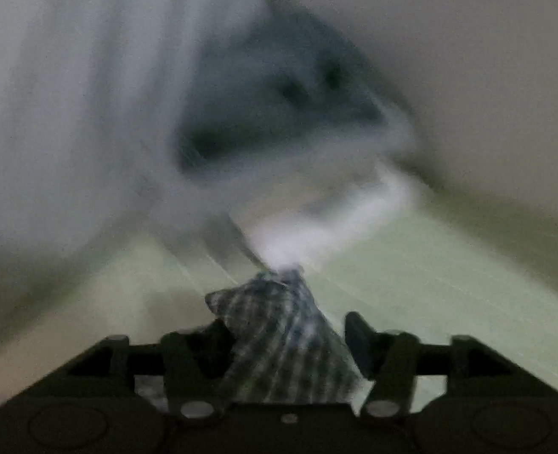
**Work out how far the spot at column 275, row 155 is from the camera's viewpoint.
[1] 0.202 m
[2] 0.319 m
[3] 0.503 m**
2

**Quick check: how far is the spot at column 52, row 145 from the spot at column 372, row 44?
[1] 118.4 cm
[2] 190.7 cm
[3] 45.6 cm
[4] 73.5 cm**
3

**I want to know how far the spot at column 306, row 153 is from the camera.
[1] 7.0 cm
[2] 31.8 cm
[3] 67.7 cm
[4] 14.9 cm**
2

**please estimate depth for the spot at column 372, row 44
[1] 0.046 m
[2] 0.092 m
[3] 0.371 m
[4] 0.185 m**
3

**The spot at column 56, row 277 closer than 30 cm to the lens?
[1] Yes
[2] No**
2

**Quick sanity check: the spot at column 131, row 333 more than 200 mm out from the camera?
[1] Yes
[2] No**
1

